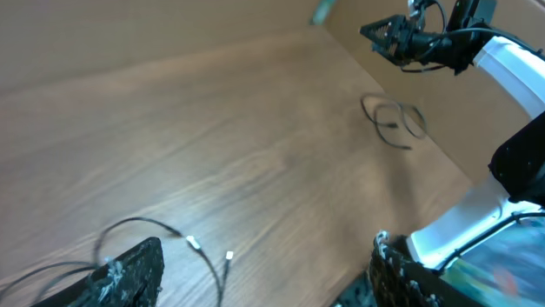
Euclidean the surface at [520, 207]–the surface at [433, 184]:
0.492 m
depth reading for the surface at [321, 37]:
1.072 m
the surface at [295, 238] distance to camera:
0.627 m
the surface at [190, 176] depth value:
0.625 m
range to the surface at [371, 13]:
0.956 m
